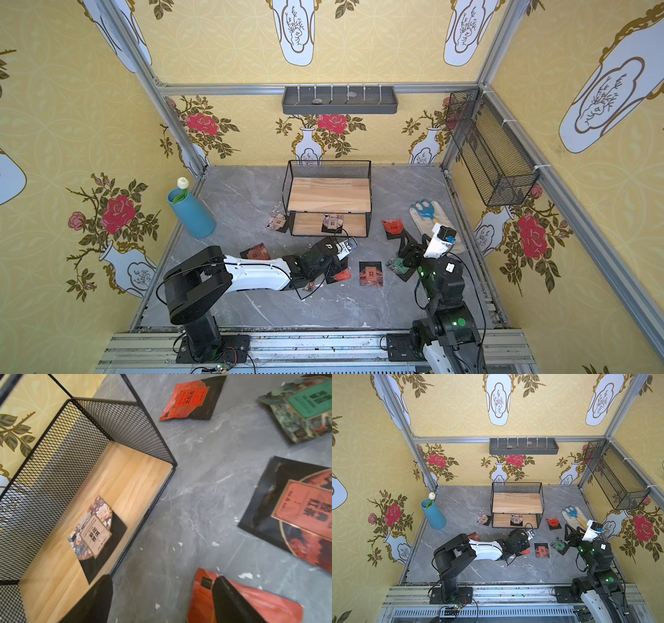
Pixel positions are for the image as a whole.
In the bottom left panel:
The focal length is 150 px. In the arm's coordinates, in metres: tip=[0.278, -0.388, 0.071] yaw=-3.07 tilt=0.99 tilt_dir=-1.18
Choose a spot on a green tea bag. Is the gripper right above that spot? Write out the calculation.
Green tea bag: pixel (311, 408)
Spot straight below the gripper: (187, 581)
Error right in the picture ≈ 0.146 m
Error up in the picture ≈ 0.148 m
Picture right, in the arm's axes = (cos(yaw), sin(yaw)) = (cos(-3.07), sin(-3.07)) = (-0.997, -0.072)
Picture up, in the arm's axes = (-sin(yaw), cos(yaw)) = (0.072, -0.997)
Move = error right × picture right + error up × picture up = 0.146 × (-0.997, -0.072) + 0.148 × (0.072, -0.997) = (-0.135, -0.158) m
New position = tip + move = (0.278, -0.388) + (-0.135, -0.158) = (0.143, -0.546) m
Distance to move = √((-0.135)² + (-0.158)²) = 0.208 m
Lined up (within 0.02 m)? 0.208 ≥ 0.02, so no
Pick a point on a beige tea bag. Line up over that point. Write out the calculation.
Beige tea bag: pixel (94, 531)
Spot straight below the gripper: (187, 581)
Error right in the picture ≈ -0.122 m
Error up in the picture ≈ 0.057 m
Picture right, in the arm's axes = (cos(yaw), sin(yaw)) = (cos(-3.07), sin(-3.07)) = (-0.997, -0.072)
Picture up, in the arm's axes = (-sin(yaw), cos(yaw)) = (0.072, -0.997)
Move = error right × picture right + error up × picture up = -0.122 × (-0.997, -0.072) + 0.057 × (0.072, -0.997) = (0.126, -0.048) m
New position = tip + move = (0.278, -0.388) + (0.126, -0.048) = (0.404, -0.436) m
Distance to move = √(0.126² + (-0.048)²) = 0.135 m
Lined up to begin with (within 0.02 m)? 0.135 ≥ 0.02, so no
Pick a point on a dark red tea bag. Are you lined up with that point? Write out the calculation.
Dark red tea bag: pixel (316, 519)
Spot straight below the gripper: (187, 581)
Error right in the picture ≈ 0.114 m
Error up in the picture ≈ 0.043 m
Picture right, in the arm's axes = (cos(yaw), sin(yaw)) = (cos(-3.07), sin(-3.07)) = (-0.997, -0.072)
Picture up, in the arm's axes = (-sin(yaw), cos(yaw)) = (0.072, -0.997)
Move = error right × picture right + error up × picture up = 0.114 × (-0.997, -0.072) + 0.043 × (0.072, -0.997) = (-0.111, -0.051) m
New position = tip + move = (0.278, -0.388) + (-0.111, -0.051) = (0.167, -0.439) m
Distance to move = √((-0.111)² + (-0.051)²) = 0.122 m
Lined up (within 0.02 m)? 0.122 ≥ 0.02, so no
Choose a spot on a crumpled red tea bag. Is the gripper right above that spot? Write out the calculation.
Crumpled red tea bag: pixel (266, 607)
Spot straight below the gripper: (187, 581)
Error right in the picture ≈ 0.064 m
Error up in the picture ≈ -0.017 m
Picture right, in the arm's axes = (cos(yaw), sin(yaw)) = (cos(-3.07), sin(-3.07)) = (-0.997, -0.072)
Picture up, in the arm's axes = (-sin(yaw), cos(yaw)) = (0.072, -0.997)
Move = error right × picture right + error up × picture up = 0.064 × (-0.997, -0.072) + (-0.017) × (0.072, -0.997) = (-0.065, 0.012) m
New position = tip + move = (0.278, -0.388) + (-0.065, 0.012) = (0.213, -0.376) m
Distance to move = √((-0.065)² + 0.012²) = 0.066 m
Lined up (within 0.02 m)? 0.066 ≥ 0.02, so no
